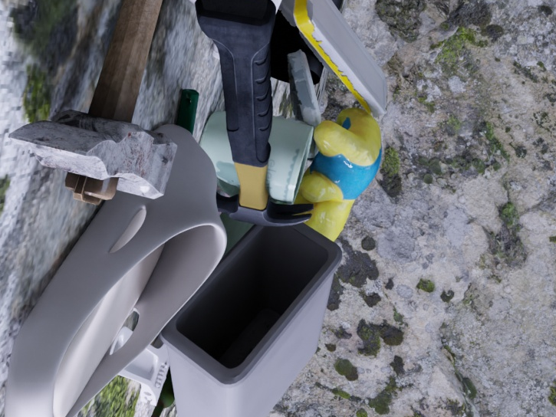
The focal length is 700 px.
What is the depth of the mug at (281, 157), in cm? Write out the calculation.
Opposite edges: (199, 141), (312, 141)
Actual size: about 11.7 cm
Size in the image = 312 - 199 = 113 px
Depth = focal length * actual size / size in the image = 700 * 11.7 / 113 = 72.5 cm
